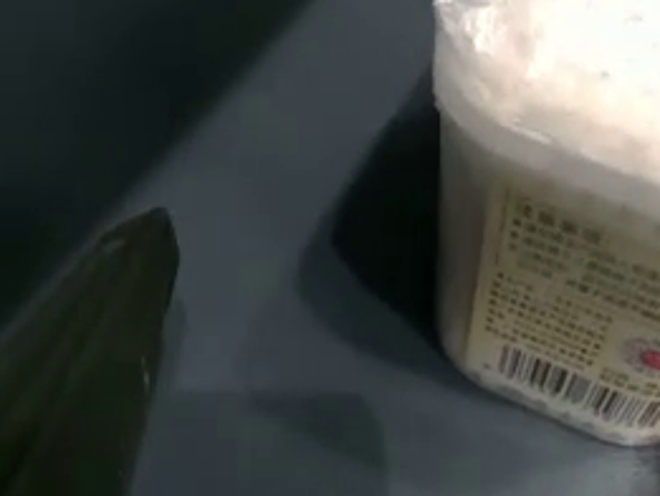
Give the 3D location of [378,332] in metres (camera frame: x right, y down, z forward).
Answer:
(0.011, 0.018, 0.177)

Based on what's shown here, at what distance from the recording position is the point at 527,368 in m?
0.144

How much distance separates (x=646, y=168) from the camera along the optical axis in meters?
0.099

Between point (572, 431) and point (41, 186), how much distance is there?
13.7cm

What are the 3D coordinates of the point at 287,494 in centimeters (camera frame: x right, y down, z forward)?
(-0.8, 4.7, 15.9)

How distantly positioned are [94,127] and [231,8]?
5.0 centimetres

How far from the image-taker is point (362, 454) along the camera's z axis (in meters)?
0.162

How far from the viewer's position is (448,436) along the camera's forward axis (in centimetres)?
16.1

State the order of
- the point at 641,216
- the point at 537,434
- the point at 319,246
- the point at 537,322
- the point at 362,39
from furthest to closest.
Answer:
the point at 362,39, the point at 319,246, the point at 537,434, the point at 537,322, the point at 641,216

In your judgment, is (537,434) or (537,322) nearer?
(537,322)

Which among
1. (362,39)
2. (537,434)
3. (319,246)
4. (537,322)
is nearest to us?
(537,322)

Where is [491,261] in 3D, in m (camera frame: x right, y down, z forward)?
(0.025, 0.002, 0.124)

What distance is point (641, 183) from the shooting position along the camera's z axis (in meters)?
0.100

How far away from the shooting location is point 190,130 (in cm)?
21.5

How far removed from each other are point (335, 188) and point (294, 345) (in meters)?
0.042

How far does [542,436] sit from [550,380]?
19mm

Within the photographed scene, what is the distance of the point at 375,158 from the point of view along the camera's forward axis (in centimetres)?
20.3

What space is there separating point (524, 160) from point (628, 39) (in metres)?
0.020

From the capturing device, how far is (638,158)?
98mm

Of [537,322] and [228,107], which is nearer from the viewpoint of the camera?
[537,322]

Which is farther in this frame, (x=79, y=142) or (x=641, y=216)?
(x=79, y=142)

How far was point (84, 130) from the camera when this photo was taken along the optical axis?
0.220m

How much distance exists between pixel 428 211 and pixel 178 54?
84 millimetres
